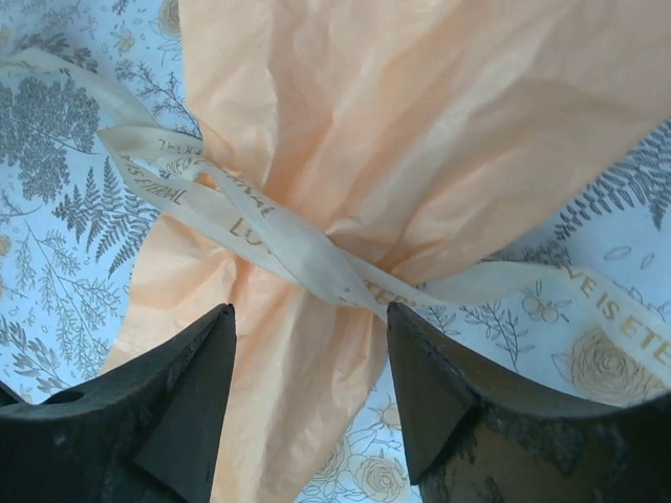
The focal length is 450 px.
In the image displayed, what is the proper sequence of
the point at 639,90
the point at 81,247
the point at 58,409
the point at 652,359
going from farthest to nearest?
the point at 81,247
the point at 652,359
the point at 639,90
the point at 58,409

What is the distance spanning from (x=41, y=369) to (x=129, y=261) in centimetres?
12.3

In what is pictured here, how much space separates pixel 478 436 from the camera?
6.8 cm

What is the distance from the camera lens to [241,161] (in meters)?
0.23

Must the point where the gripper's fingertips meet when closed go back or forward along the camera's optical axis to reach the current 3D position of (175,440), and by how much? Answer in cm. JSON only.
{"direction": "back", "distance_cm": 6.5}

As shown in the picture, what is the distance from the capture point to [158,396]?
0.252ft

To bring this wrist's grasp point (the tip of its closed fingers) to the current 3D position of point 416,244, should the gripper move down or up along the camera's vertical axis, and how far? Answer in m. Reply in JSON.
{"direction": "up", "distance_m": 0.023}

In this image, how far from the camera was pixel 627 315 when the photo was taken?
23.6 cm

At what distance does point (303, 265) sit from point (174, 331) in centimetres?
11.4

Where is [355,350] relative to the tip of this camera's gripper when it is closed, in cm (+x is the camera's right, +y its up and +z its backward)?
(1.8, -2.9, -7.8)

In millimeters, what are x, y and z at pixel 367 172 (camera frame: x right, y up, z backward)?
(15, 38, -219)

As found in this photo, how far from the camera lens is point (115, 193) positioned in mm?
342

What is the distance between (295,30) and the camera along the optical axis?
0.734 ft

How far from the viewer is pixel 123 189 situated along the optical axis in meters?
0.34

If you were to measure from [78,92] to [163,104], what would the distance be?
9.0 cm

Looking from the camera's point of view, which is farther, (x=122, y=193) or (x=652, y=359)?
(x=122, y=193)

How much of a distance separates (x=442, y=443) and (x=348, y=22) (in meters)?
0.21

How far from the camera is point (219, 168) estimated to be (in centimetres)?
23.1

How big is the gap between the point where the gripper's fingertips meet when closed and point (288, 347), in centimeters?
7.7

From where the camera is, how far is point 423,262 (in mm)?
223

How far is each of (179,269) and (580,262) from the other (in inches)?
8.52

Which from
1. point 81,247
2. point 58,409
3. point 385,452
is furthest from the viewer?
point 81,247

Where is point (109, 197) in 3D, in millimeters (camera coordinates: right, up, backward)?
(-176, 42, -343)

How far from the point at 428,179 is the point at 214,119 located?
0.12 metres

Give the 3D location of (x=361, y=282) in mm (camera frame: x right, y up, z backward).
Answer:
(11, -14, -207)

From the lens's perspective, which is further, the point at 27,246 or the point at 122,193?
the point at 27,246

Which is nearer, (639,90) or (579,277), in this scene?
(639,90)
